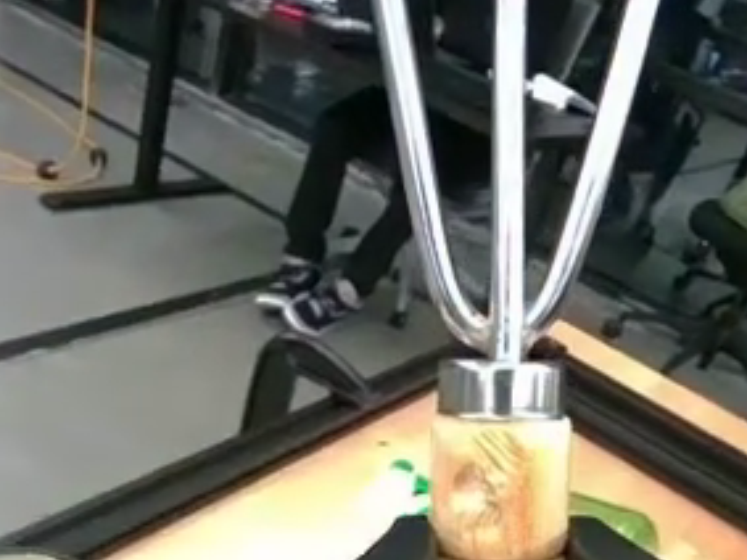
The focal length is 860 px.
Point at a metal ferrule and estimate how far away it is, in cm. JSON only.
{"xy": [487, 392], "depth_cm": 9.8}
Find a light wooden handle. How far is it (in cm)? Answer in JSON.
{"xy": [497, 460], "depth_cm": 9.6}
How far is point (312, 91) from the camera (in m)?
3.744
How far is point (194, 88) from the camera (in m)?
3.913
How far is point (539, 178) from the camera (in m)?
2.080
